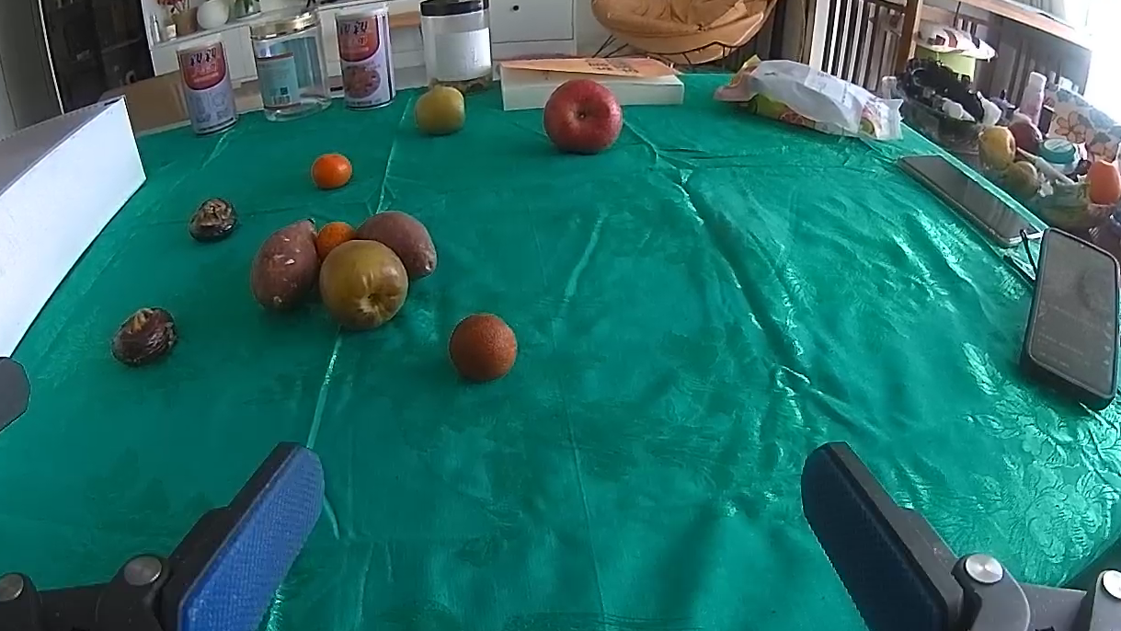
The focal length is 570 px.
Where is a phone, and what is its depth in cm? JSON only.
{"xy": [942, 176], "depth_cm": 47.3}
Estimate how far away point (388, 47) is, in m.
0.61
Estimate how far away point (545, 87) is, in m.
0.60
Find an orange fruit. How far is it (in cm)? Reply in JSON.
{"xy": [328, 171], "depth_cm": 44.3}
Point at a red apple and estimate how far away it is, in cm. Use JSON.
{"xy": [584, 113], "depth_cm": 47.1}
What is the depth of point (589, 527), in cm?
20.7
